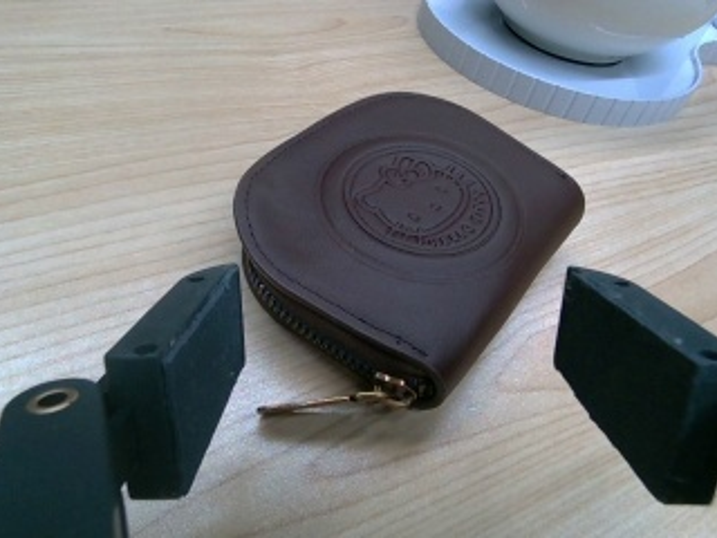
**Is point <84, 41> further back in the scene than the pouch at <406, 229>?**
Yes

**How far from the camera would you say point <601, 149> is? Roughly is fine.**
That's 24 cm.

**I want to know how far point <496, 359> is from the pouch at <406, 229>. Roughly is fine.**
Around 5 cm, point to point.

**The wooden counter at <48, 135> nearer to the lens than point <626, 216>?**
Yes

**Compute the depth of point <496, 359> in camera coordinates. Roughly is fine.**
About 15 cm from the camera.

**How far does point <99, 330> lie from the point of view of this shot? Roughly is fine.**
Close to 13 cm.

